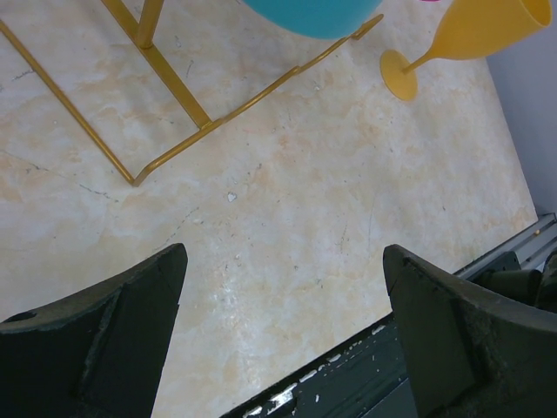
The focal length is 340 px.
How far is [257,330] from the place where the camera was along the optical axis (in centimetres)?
28.9

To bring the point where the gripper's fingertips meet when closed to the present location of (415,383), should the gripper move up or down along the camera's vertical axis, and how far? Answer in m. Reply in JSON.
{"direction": "down", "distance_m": 0.039}

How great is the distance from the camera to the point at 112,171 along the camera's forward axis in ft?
0.83

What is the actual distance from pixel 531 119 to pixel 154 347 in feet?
2.52

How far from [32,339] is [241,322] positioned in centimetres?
23.4

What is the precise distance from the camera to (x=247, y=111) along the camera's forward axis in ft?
1.07

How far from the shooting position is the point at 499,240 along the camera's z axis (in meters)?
0.53

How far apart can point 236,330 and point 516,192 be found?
570mm

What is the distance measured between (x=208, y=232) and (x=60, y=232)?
10.4cm

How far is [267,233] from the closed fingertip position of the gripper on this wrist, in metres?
0.16

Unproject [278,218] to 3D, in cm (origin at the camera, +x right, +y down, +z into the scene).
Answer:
(-0.4, 0.8, 32.2)

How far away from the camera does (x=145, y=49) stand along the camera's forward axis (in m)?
0.23

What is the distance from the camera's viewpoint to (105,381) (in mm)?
84

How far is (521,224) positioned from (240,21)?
562mm

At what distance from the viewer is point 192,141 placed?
0.786 ft

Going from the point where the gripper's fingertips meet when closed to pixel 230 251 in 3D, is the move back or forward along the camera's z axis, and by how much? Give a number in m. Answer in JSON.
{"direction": "forward", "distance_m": 0.140}

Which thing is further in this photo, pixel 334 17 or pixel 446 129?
pixel 446 129

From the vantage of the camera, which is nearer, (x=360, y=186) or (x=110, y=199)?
(x=110, y=199)

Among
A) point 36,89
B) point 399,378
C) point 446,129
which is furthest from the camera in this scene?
point 446,129

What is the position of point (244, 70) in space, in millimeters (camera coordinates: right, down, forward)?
(-38, -137, 333)

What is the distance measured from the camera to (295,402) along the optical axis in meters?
0.29

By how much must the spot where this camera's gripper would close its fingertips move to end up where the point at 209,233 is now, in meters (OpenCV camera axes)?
(-0.062, 0.001, 0.134)

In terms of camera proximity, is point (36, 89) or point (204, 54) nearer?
point (36, 89)

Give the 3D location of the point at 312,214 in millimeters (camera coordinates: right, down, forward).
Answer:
(30, 5, 345)

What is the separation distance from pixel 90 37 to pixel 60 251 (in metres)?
0.17

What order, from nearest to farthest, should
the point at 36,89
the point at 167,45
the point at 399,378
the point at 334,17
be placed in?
the point at 334,17 < the point at 36,89 < the point at 167,45 < the point at 399,378

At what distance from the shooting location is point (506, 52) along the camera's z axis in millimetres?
645
